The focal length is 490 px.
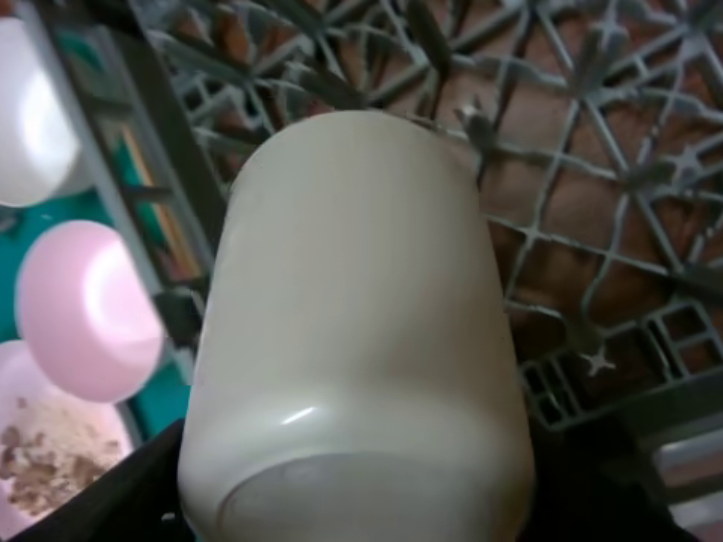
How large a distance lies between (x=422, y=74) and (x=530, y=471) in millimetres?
236

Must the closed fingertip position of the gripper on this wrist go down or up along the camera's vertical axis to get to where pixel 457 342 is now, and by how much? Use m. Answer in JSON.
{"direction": "up", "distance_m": 0.023}

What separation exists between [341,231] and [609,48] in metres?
0.215

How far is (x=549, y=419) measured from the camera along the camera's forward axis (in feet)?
0.860

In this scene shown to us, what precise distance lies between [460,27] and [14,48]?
0.939 ft

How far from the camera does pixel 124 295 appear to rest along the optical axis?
1.142ft

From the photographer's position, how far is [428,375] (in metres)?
0.071

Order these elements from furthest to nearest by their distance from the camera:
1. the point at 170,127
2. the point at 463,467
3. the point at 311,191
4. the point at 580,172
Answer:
the point at 170,127
the point at 580,172
the point at 311,191
the point at 463,467

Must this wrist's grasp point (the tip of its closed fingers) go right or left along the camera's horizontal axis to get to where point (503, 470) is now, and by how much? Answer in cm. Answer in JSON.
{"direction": "right", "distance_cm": 2.3}

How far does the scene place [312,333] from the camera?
0.238 feet

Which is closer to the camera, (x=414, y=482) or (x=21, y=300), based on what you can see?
(x=414, y=482)

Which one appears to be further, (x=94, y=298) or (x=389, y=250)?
(x=94, y=298)

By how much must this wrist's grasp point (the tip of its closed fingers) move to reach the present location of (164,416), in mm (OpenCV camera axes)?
(-143, 73, 262)

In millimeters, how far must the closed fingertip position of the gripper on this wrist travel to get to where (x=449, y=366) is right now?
33

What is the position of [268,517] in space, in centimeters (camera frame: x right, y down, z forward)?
(-1.4, 3.7, 7.4)

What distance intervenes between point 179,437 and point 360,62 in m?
0.245

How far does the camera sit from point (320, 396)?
2.59 inches

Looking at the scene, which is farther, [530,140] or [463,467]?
[530,140]

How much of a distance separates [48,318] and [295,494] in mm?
338

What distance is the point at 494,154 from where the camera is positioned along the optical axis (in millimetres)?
265

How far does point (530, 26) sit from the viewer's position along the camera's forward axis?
0.250 metres

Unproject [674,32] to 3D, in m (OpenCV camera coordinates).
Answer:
(0.144, -0.110, 0.224)

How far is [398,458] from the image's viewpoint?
0.218 feet

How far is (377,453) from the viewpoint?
0.216ft

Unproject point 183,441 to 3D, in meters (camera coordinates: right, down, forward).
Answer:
(-0.029, 0.028, 0.078)

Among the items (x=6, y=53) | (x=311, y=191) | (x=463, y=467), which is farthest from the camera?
(x=6, y=53)

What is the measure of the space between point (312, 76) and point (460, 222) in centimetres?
13.8
